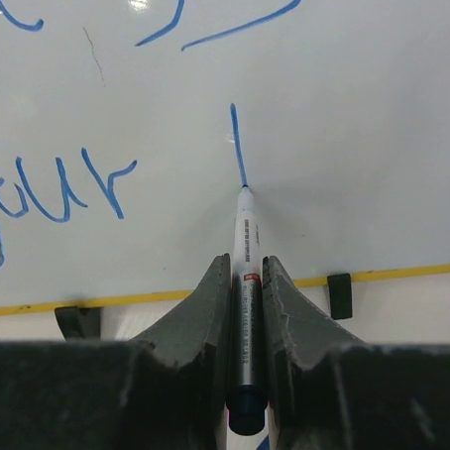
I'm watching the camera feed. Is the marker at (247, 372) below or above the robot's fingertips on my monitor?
Below.

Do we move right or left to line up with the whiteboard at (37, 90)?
left

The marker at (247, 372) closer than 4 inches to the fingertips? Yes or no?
Yes.

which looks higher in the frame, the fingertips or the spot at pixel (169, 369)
The fingertips.

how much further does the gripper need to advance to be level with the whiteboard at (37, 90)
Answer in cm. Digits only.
8.8

